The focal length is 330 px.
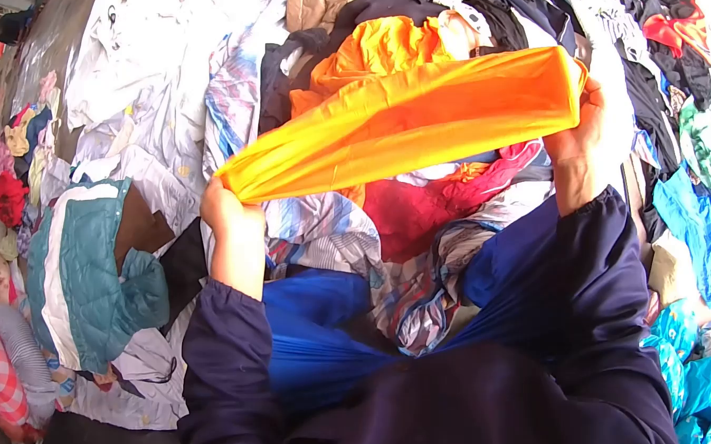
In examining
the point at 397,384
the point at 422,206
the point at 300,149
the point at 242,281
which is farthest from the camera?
the point at 422,206

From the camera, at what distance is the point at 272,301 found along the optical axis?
57.4 cm

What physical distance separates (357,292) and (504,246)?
42.6 centimetres

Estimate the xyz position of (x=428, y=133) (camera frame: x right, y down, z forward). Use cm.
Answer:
(8.3, -10.2, 35.8)

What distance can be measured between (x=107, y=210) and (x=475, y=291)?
1.134 m

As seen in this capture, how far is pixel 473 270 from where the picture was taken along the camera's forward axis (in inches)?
27.67

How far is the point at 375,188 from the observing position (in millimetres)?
842

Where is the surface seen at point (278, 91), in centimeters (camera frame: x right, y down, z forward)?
(-20.3, -35.1, 80.0)

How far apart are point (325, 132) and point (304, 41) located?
1.804ft

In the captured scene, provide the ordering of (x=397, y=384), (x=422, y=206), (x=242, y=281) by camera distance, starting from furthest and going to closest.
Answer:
(x=422, y=206) → (x=242, y=281) → (x=397, y=384)

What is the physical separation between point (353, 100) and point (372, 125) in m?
0.140

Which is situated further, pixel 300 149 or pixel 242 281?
pixel 300 149

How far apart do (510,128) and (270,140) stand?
313mm

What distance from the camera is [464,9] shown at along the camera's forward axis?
585mm

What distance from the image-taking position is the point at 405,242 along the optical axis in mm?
838

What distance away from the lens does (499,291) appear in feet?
1.486

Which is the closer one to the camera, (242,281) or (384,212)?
(242,281)

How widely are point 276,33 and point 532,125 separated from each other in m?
0.805

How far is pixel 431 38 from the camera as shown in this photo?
614mm

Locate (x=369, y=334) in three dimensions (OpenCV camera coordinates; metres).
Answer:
(0.037, 0.296, 0.820)

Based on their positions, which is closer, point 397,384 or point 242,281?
point 397,384

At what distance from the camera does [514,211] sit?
718 mm

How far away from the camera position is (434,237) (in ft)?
2.660
